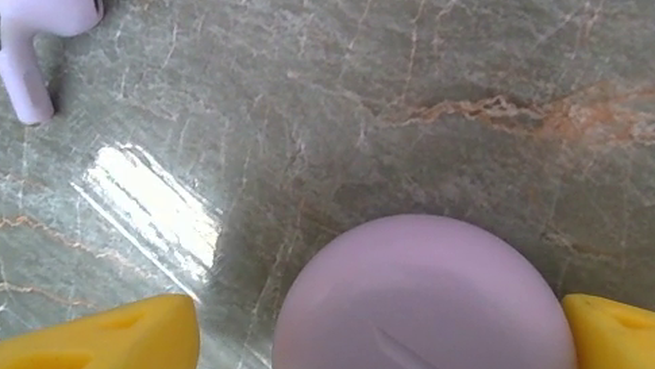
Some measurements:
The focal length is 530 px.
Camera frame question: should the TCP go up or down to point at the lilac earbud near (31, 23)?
up
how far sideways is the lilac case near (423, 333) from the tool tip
0.7 cm to the right
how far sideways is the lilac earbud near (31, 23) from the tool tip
6.0 cm to the left
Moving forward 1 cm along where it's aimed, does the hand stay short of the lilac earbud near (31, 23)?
yep
